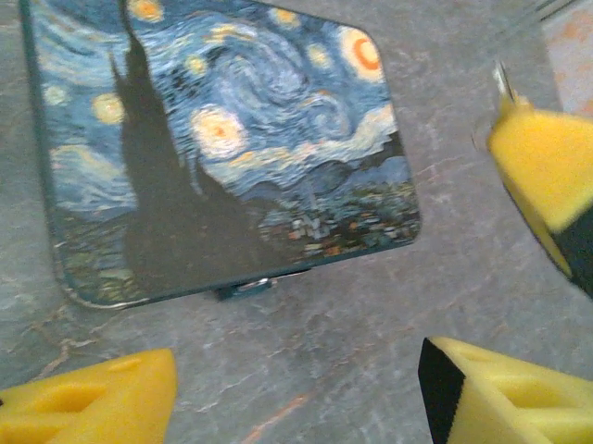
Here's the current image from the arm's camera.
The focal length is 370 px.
Aiming the end effector at the box at [213, 148] requires, in the camera image, a move up.
The forward distance from the fingertips along the tool axis to the box at [213, 148] is 73 mm.
Taken left-right from the claw, the box at [213, 148] is located 33 mm to the left.
